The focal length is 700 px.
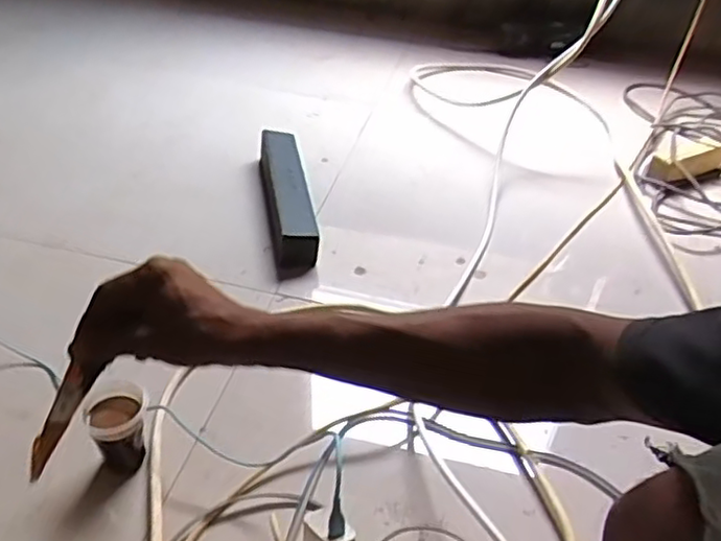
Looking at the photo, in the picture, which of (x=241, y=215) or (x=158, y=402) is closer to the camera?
(x=158, y=402)

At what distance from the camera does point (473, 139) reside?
53.07 inches

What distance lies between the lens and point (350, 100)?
1.49m

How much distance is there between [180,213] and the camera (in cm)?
113.0

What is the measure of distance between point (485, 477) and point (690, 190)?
2.418 ft

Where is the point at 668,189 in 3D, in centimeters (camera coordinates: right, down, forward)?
(54.1, -14.2, 122.5)

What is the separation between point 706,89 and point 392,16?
796 millimetres

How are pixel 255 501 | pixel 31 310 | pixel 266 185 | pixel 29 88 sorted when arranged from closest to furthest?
1. pixel 255 501
2. pixel 31 310
3. pixel 266 185
4. pixel 29 88

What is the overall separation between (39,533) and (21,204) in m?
0.57

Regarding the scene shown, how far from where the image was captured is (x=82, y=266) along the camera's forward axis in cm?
102.6

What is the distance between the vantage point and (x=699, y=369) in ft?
1.17

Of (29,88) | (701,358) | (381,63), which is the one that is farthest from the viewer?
(381,63)

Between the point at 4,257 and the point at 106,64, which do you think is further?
the point at 106,64

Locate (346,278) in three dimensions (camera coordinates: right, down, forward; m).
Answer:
(-0.021, 0.012, 1.025)

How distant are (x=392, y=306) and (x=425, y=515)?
361 mm

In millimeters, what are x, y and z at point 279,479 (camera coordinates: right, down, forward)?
(-86, 223, 743)

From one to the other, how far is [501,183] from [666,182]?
0.962 ft

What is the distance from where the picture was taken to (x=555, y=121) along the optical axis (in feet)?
5.13

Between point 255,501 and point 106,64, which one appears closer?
point 255,501

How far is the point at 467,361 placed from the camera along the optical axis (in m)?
0.46

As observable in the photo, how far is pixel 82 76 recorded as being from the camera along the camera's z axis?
1337mm

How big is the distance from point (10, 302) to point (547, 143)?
1153 millimetres

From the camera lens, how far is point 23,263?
1041 mm
